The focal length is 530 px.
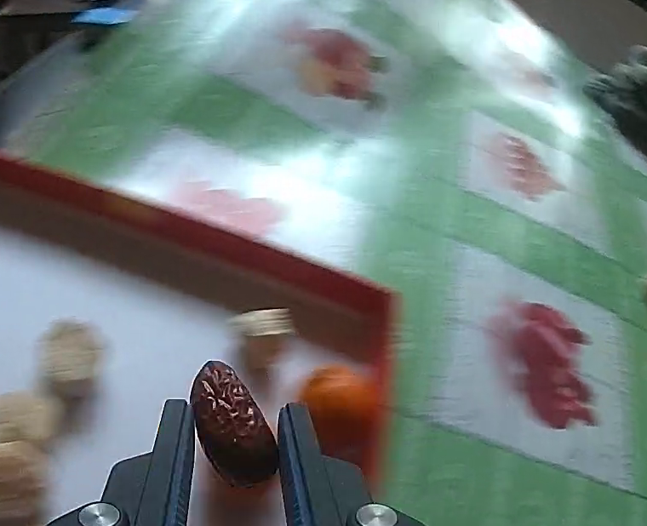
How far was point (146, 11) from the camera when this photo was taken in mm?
357

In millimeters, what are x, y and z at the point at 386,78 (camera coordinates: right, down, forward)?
(58, -157, 430)

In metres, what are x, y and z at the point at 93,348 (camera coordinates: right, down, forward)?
(-0.089, 0.033, 0.187)

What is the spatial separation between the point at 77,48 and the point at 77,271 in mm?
247

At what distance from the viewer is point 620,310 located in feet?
1.142

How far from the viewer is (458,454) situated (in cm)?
23.7

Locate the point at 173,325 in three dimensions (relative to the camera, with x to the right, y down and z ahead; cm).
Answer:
(-6.7, 2.8, 22.9)

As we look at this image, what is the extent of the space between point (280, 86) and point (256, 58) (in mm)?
32

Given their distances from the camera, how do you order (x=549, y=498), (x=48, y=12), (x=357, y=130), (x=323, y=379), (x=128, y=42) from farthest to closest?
(x=48, y=12) > (x=357, y=130) > (x=128, y=42) > (x=549, y=498) > (x=323, y=379)

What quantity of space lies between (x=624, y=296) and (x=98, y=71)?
1.368 ft

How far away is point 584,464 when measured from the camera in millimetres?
253

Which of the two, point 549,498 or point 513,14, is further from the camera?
point 513,14

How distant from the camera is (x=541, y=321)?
0.314 m

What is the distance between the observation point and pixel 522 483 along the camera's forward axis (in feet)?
0.769

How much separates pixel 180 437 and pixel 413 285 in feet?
0.716

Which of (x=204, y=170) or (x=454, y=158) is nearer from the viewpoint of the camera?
(x=204, y=170)

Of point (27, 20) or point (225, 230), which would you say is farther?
point (27, 20)

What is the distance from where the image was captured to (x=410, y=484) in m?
0.220

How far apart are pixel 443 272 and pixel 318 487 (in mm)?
241

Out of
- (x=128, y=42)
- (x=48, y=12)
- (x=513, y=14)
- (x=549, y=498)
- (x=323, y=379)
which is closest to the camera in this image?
(x=323, y=379)

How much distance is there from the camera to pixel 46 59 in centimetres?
35.7

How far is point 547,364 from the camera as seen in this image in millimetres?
291

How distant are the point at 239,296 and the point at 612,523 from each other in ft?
0.788
